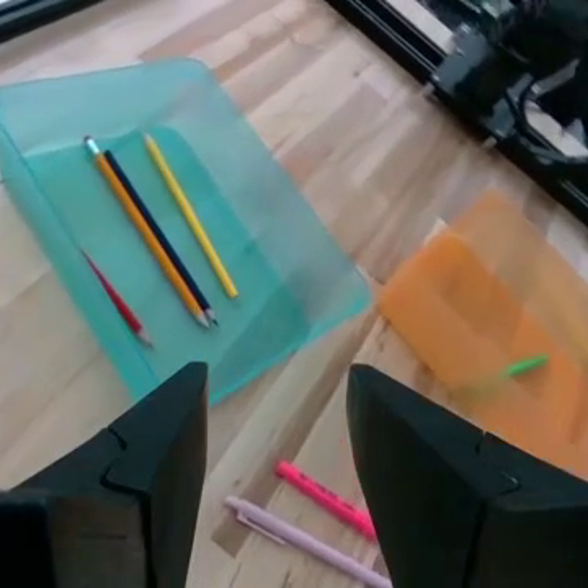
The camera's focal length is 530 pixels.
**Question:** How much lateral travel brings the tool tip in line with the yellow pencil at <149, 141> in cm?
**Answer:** About 9.1 centimeters left, I think.

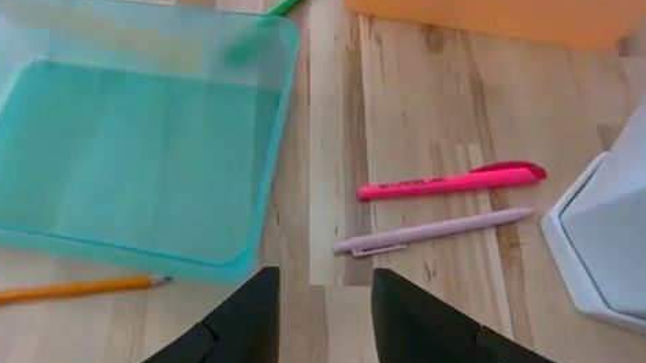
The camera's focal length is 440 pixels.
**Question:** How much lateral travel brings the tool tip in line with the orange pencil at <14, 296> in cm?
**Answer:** About 20.1 centimeters left, I think.

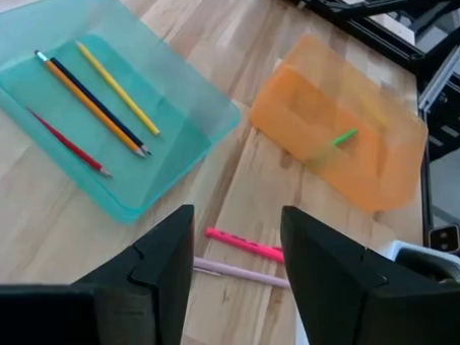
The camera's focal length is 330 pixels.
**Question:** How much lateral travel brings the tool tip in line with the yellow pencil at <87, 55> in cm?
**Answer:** About 17.7 centimeters left, I think.

